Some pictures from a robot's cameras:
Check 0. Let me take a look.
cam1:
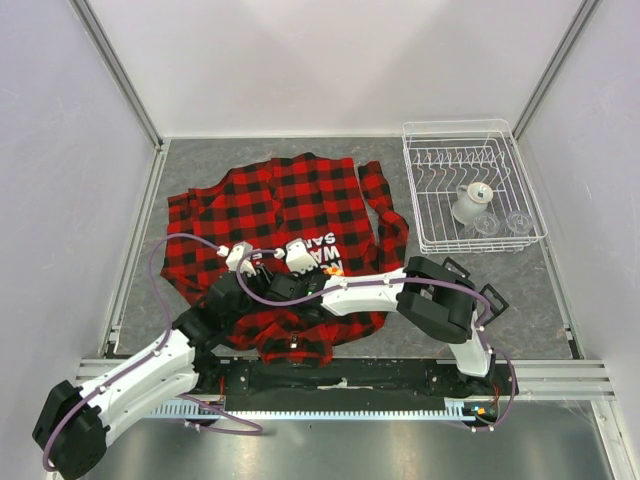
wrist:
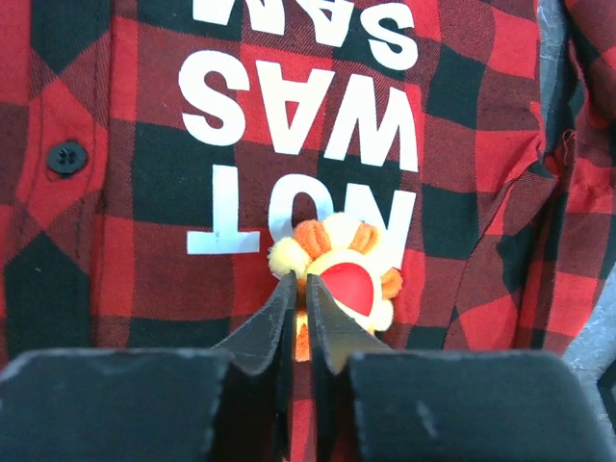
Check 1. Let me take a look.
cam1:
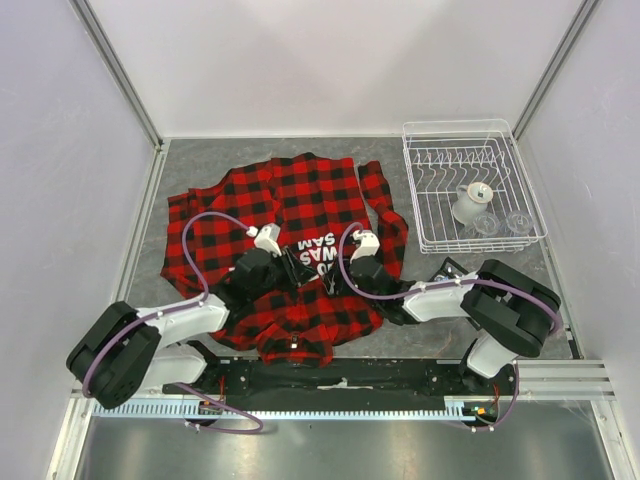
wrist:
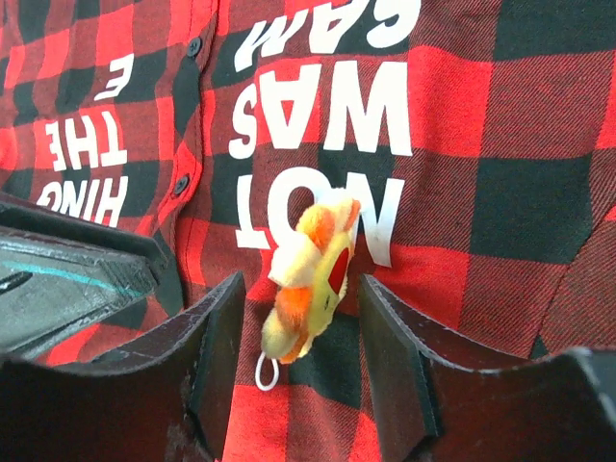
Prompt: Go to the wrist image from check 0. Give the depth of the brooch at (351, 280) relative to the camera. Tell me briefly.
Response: Roughly 152 mm.

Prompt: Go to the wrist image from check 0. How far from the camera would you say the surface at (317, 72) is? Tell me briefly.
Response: Roughly 159 mm.

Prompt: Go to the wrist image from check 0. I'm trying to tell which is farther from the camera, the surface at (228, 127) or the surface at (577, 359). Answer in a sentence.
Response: It's the surface at (577, 359).

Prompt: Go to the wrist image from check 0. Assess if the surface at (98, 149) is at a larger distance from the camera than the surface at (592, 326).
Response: No.

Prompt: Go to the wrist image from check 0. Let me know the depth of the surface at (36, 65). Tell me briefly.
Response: Somewhere near 126 mm.

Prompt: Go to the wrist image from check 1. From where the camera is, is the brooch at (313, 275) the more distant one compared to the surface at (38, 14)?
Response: No.

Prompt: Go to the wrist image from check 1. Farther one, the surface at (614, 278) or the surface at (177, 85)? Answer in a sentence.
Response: It's the surface at (177, 85).

